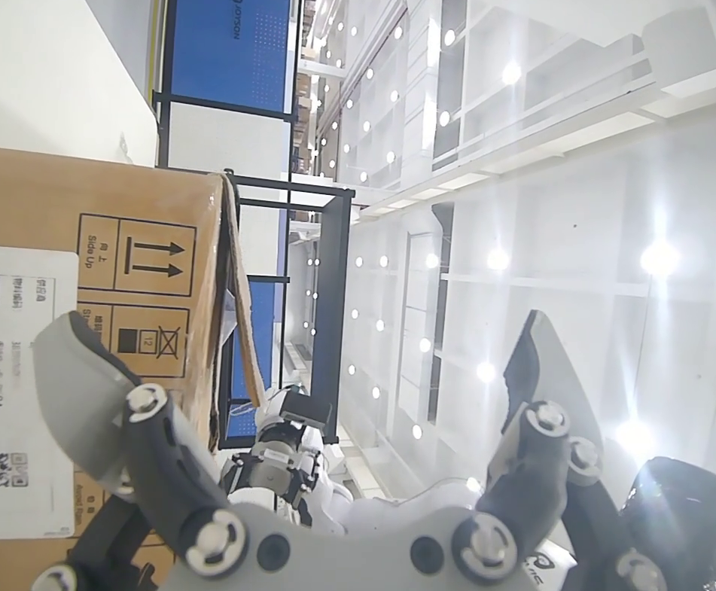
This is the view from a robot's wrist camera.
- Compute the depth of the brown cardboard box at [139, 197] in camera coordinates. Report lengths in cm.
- about 15.0 centimeters
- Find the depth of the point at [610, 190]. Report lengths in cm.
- about 438.0 centimeters
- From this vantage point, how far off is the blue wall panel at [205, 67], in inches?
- about 108.3 inches
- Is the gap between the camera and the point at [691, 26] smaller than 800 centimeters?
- yes
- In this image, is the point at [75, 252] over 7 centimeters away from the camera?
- yes
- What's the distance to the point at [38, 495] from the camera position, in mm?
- about 142 millimeters
